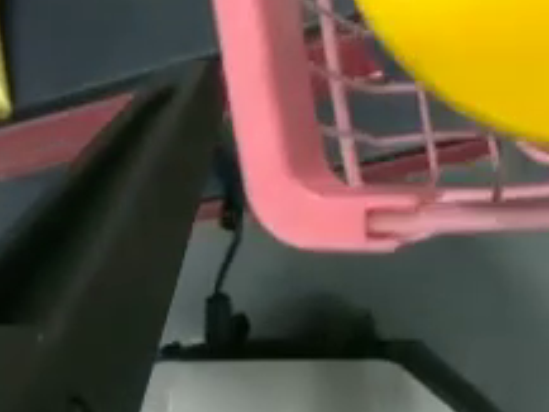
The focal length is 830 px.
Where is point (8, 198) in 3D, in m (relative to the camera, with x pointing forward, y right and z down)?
(1.031, -0.288, -0.013)

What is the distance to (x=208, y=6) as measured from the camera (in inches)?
17.97

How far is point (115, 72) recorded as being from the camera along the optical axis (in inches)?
18.94

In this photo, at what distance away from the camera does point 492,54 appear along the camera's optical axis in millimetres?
87

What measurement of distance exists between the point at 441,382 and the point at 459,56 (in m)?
0.70

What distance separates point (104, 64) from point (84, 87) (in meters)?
0.02

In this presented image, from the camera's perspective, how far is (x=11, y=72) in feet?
1.65

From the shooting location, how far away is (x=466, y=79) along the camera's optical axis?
90mm

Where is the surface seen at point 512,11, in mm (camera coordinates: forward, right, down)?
(84, 25, -21)

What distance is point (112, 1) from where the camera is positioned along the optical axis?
18.81 inches

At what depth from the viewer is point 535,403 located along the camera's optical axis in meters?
0.92

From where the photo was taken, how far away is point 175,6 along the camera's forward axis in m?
0.46

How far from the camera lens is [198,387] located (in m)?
0.81

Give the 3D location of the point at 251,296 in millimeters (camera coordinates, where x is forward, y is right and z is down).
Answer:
(1017, -20, 105)
